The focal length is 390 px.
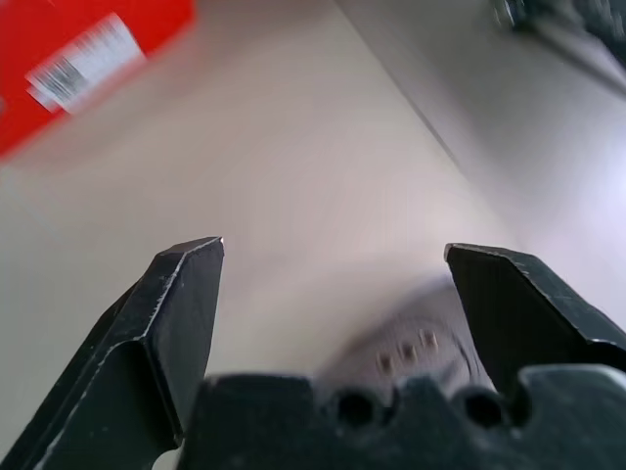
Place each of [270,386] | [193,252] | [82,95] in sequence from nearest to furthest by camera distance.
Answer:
[270,386] → [193,252] → [82,95]

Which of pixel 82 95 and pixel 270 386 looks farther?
pixel 82 95

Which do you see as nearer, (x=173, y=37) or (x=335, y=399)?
(x=335, y=399)

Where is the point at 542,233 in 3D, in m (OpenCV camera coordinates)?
(0.153, -0.002, 0.251)

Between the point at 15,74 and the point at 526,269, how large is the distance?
0.244m

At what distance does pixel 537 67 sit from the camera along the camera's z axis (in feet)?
0.924

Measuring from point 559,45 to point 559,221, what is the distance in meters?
0.128

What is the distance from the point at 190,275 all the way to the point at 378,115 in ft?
0.714

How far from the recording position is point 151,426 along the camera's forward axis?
0.063 meters

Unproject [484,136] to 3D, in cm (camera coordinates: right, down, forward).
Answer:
(12.2, -6.9, 26.7)

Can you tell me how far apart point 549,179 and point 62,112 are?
32.1 centimetres

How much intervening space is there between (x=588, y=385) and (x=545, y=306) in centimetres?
1.6

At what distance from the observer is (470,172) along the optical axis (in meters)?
0.258

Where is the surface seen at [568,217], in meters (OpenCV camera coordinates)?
(0.174, -0.012, 0.256)

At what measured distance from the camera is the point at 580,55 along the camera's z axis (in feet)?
0.873

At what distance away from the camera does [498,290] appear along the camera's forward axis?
0.256 feet

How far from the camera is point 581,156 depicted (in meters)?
0.269

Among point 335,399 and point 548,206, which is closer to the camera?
point 335,399

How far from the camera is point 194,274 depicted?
0.079 meters

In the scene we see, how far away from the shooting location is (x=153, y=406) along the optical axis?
6.4cm

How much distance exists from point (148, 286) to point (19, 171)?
0.728 ft

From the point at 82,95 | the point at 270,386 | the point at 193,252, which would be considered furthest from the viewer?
the point at 82,95

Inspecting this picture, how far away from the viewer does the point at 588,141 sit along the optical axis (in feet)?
0.895
